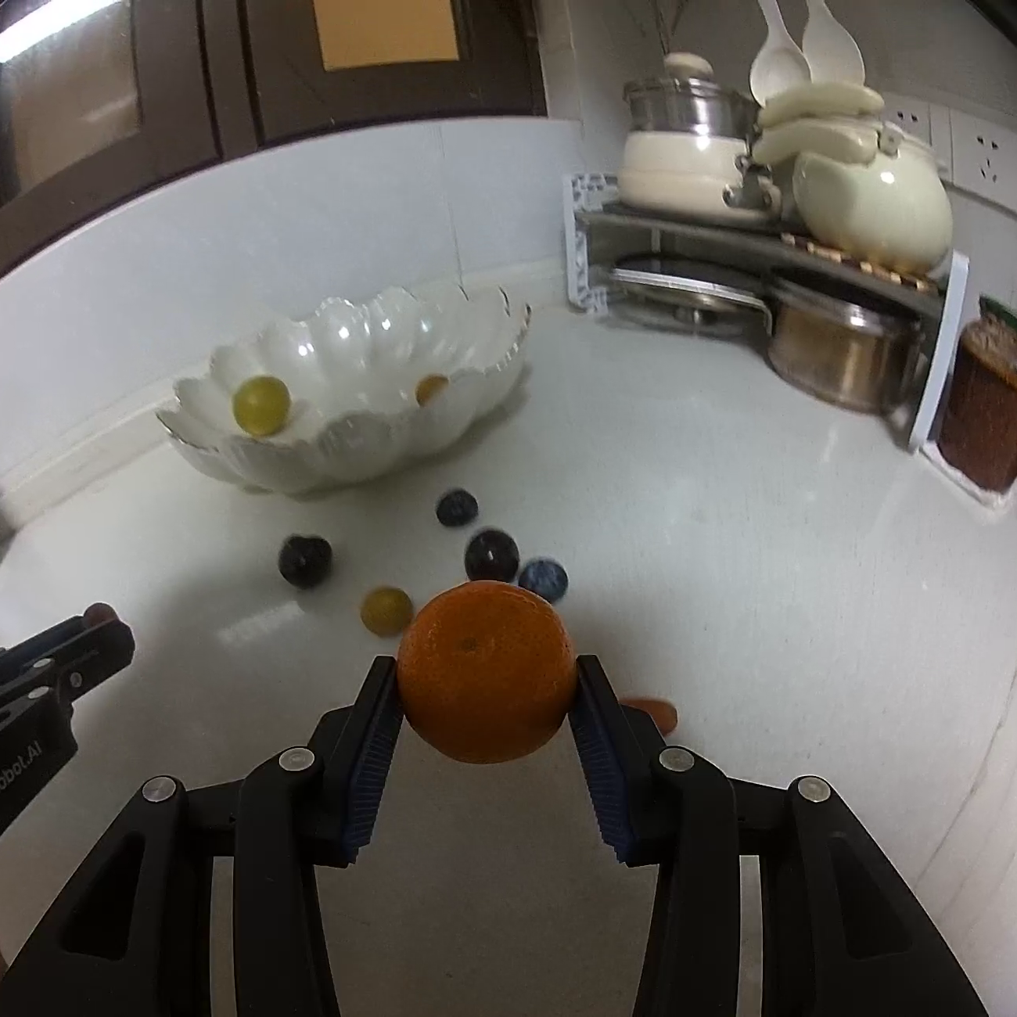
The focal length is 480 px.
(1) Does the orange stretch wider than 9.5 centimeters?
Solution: No
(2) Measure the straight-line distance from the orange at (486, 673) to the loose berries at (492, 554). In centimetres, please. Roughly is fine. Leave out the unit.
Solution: 12
